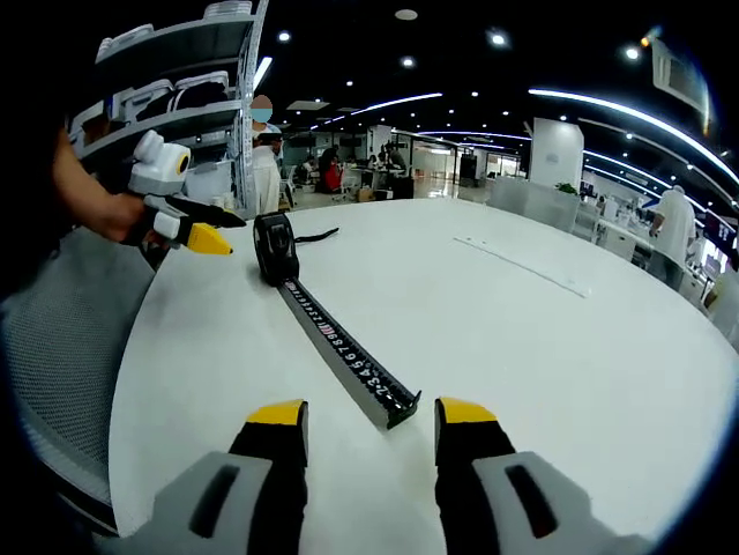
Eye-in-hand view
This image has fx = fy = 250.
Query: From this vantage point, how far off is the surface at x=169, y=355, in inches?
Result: It's roughly 6.7 inches from the lens.
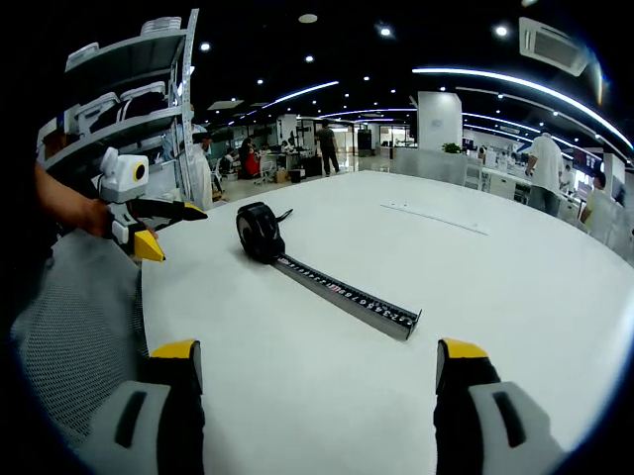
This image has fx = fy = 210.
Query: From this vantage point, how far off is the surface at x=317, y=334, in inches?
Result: It's roughly 7.7 inches from the lens.
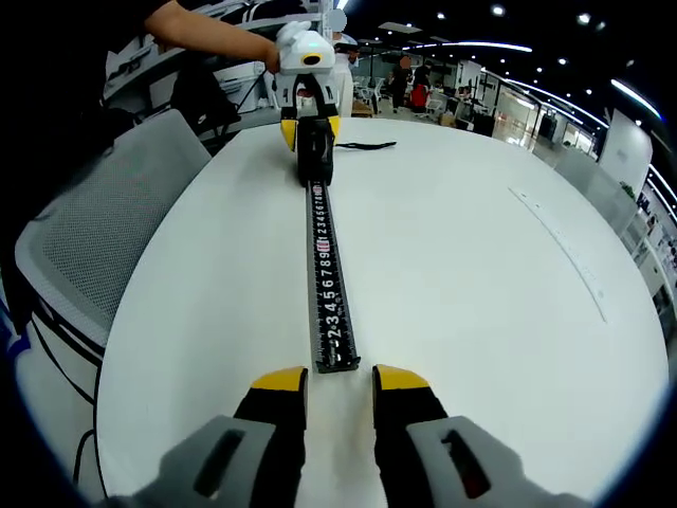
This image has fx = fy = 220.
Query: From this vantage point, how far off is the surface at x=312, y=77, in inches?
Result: It's roughly 9.6 inches from the lens.
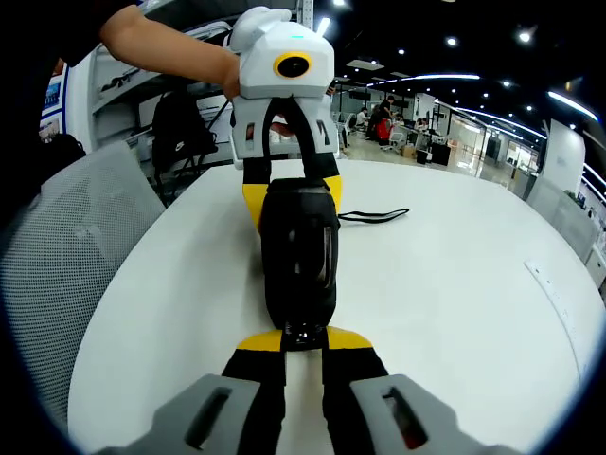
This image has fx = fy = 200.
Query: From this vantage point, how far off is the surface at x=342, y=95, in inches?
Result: It's roughly 176.0 inches from the lens.
